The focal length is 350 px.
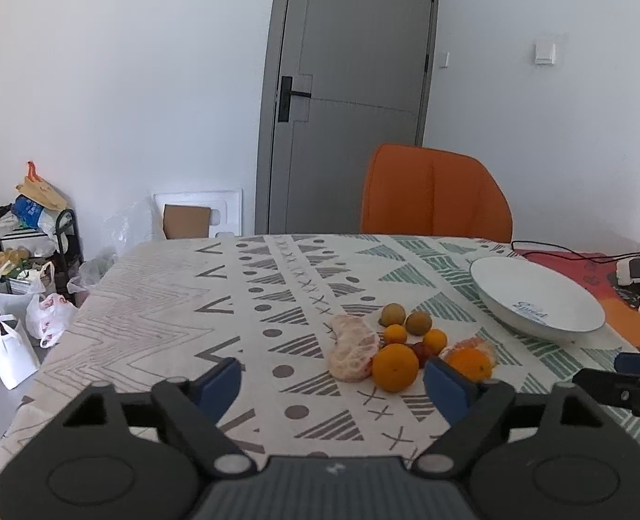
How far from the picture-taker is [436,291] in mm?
437

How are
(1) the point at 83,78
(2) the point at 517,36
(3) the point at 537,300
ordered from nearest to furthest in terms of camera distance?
(3) the point at 537,300
(2) the point at 517,36
(1) the point at 83,78

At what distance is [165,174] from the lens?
5.120 ft

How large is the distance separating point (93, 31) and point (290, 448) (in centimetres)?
192.8

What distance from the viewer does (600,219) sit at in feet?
2.56

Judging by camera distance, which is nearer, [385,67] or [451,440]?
[451,440]

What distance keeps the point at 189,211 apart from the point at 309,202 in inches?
24.22

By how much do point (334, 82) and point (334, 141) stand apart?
315 mm

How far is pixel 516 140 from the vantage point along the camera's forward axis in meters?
1.12

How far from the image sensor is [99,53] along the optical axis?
1209mm

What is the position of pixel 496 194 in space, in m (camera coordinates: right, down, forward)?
(0.503, -0.194, 0.892)

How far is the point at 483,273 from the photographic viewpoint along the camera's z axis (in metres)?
0.44

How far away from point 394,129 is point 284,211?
2.411 ft

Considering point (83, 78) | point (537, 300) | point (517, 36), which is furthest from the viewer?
point (83, 78)

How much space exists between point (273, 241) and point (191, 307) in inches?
8.69

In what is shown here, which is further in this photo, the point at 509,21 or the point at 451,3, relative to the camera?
the point at 451,3

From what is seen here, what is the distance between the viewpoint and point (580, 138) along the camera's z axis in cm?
82.4

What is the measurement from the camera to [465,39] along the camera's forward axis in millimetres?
1320

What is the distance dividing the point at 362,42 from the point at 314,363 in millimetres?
1730

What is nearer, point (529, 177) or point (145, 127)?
point (529, 177)

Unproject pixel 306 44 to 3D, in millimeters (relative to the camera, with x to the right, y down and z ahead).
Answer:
(-76, -1061, 1463)

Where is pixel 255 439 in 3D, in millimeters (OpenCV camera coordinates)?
(-46, 123, 213)

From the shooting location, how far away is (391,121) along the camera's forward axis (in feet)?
5.66
